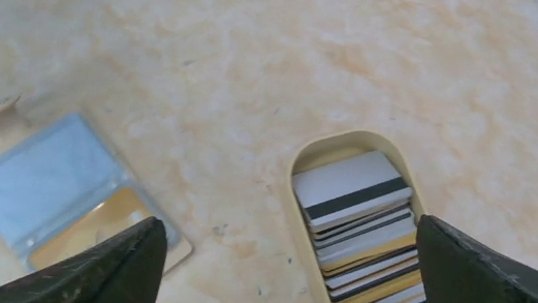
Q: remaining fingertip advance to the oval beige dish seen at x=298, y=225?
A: That'd be 10.5 centimeters.
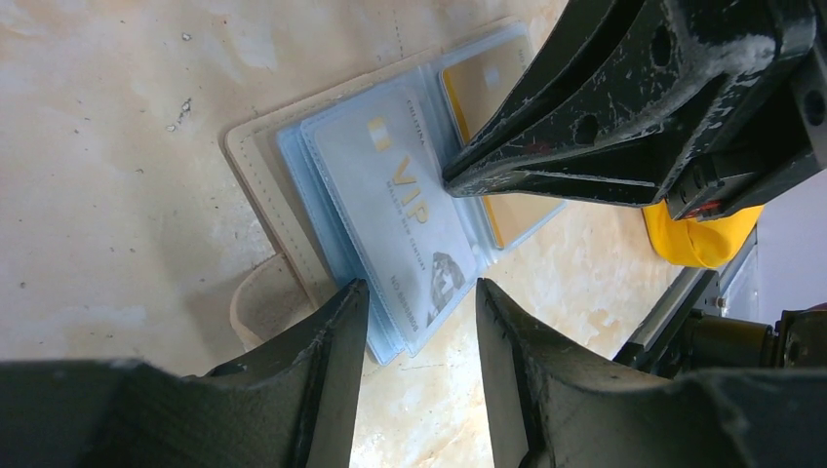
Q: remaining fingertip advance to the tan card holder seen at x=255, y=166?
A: That'd be 1.9 centimeters.
